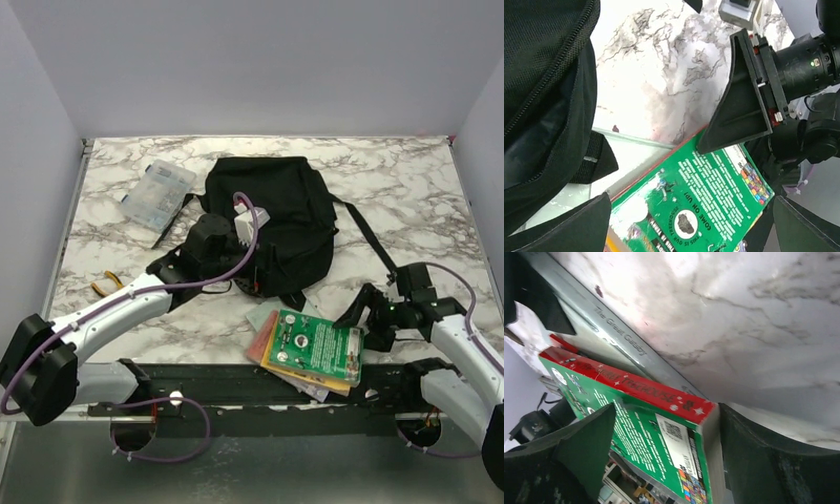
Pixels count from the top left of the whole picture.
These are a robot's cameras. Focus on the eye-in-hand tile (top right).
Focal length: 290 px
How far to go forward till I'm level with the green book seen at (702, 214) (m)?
0.078 m

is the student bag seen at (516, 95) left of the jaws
Yes

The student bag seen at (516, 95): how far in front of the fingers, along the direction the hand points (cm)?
4.8 cm

